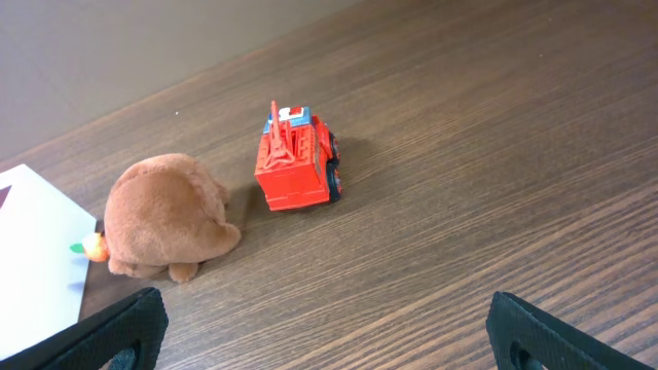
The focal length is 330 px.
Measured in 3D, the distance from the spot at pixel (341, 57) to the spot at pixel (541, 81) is 25.2 centimetres.
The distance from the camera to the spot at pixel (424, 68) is 40.2 centimetres.
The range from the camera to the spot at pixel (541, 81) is 33.2 centimetres.
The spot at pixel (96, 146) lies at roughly 49.2 centimetres from the camera.
